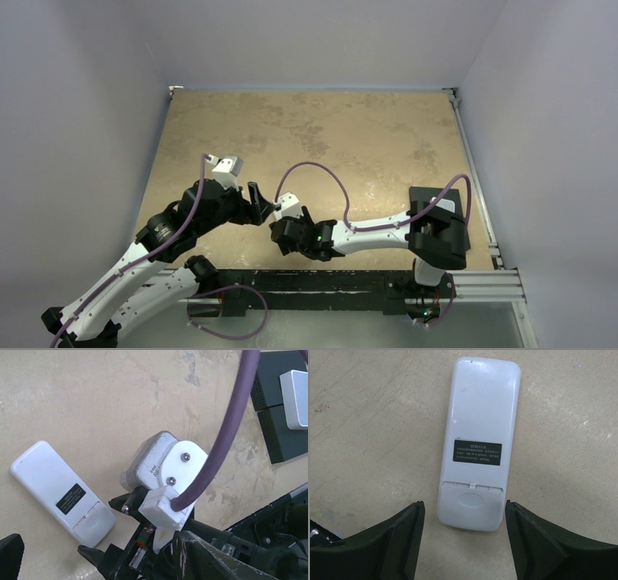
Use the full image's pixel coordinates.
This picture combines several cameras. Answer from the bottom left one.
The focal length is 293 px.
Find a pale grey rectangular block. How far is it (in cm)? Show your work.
Location: (300, 397)
Edges: (295, 370), (305, 429)
Apparent size = √((305 − 295)² + (429 − 370)²) = 60 px
Real size ≈ 10.8 cm
Depth = focal length × real size / apparent size = 293 × 10.8 / 60 = 52.7 cm
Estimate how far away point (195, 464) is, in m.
0.180
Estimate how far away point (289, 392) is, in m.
0.522
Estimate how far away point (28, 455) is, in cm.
32.3
